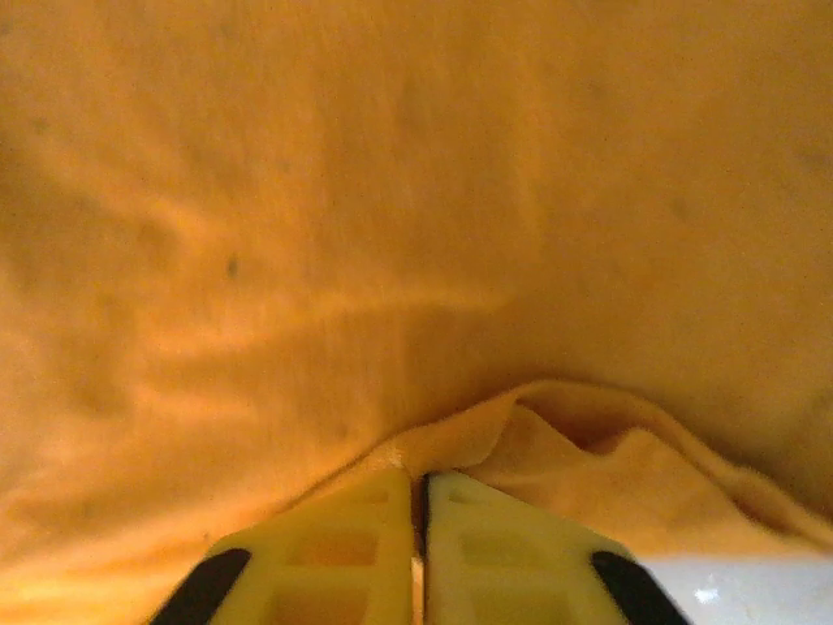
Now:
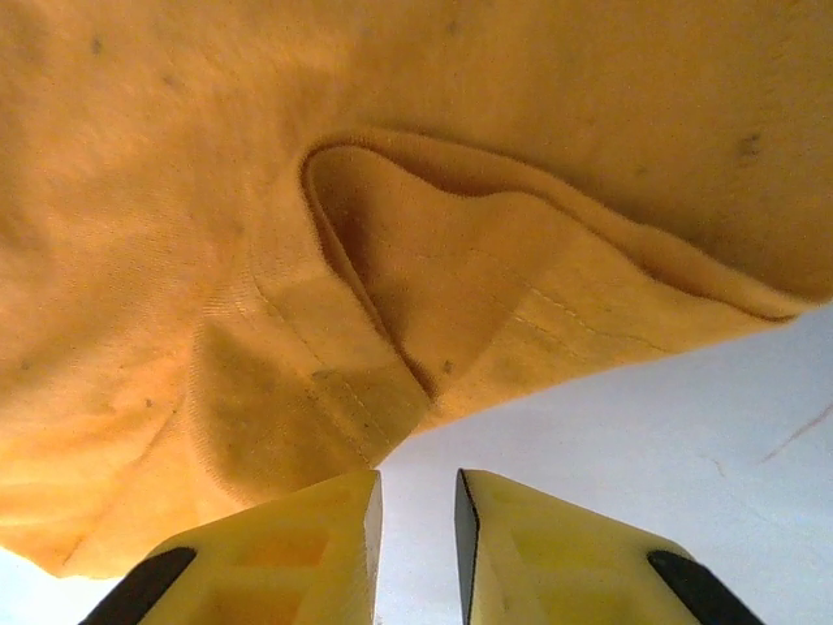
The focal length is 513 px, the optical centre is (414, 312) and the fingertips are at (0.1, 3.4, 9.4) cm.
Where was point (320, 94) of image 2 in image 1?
[453, 330]
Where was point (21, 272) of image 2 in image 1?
[96, 430]
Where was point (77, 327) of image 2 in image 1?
[147, 481]
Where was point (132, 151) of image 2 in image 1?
[244, 347]
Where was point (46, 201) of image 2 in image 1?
[139, 375]
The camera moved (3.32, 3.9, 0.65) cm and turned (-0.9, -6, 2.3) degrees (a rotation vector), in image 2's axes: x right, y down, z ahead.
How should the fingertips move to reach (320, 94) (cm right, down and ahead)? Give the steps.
Match in image 1: (453, 330)
Lens distortion: small
With the camera's turn undone = (453, 330) rotated by (0.9, 6, -2.3) degrees = (508, 319)
Shift in y = 319 - 94 = 225 px
Pixels from centre = 319 - 312 = 7 px
Depth = (focal length * move down - pixels from centre * move ahead) / shift = (513 * 3.9 - 7 * 0.65) / 225 = (2000.7 - 4.55) / 225 = 1996.15 / 225 = 8.9 cm
Right of the camera = (x - centre x) * depth / focal length = (320 - 414) * 8.9 / 513 = -1.6 cm
Down from the camera = (y - centre y) * depth / focal length = (94 - 312) * 8.9 / 513 = -3.8 cm
From the fingertips = (right, down, depth) - fingertips = (-1.6, -3.8, 8.9) - (0.1, 3.4, 9.4) = (-1.7, -7.2, -0.5) cm
Between the fingers? no
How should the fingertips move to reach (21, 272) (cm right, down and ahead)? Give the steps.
Match in image 1: (96, 430)
Lens distortion: small
With the camera's turn undone = (96, 430) rotated by (0.9, 6, -2.3) degrees = (171, 426)
Shift in y = 426 - 272 = 154 px
Pixels from centre = 426 - 312 = 114 px
Depth = (focal length * move down - pixels from centre * move ahead) / shift = (513 * 3.9 - 114 * 0.65) / 154 = (2000.7 - 74.1) / 154 = 1926.6 / 154 = 12.5 cm
Right of the camera = (x - centre x) * depth / focal length = (21 - 414) * 12.5 / 513 = -9.6 cm
Down from the camera = (y - centre y) * depth / focal length = (272 - 312) * 12.5 / 513 = -1.0 cm
From the fingertips = (right, down, depth) - fingertips = (-9.6, -1.0, 12.5) - (0.1, 3.4, 9.4) = (-9.7, -4.4, 3.1) cm
Between the fingers? no
